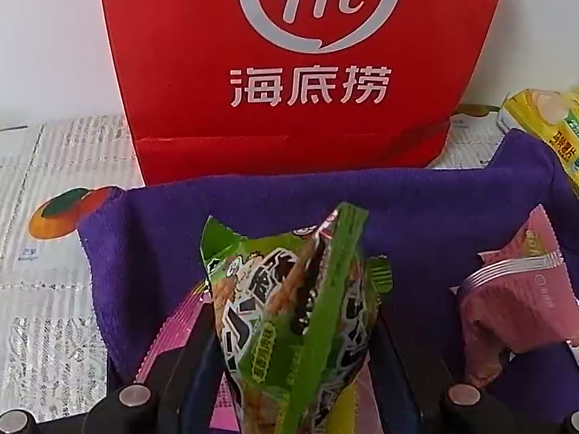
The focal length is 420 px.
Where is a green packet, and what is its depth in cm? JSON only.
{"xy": [295, 300], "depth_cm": 8.7}
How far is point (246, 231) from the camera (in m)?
0.26
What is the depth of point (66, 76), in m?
0.32
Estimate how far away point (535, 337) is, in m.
0.17
